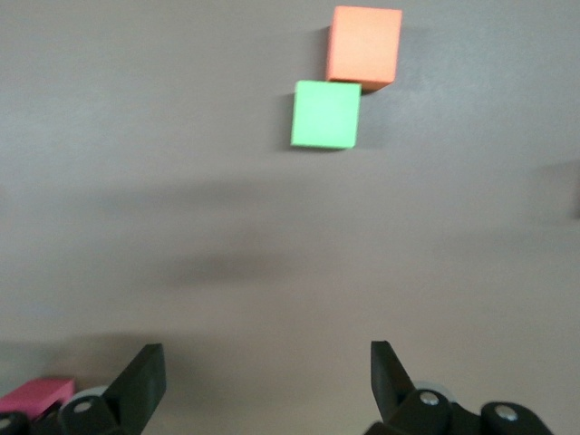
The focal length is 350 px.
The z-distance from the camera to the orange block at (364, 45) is 33 cm.
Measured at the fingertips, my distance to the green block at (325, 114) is 25 cm.
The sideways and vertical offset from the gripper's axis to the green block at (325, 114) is 5 cm to the right and 14 cm up.
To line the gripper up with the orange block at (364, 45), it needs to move 8 cm to the right.
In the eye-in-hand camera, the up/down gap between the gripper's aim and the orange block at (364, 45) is 20 cm up.
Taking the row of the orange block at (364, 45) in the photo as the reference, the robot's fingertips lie below it.
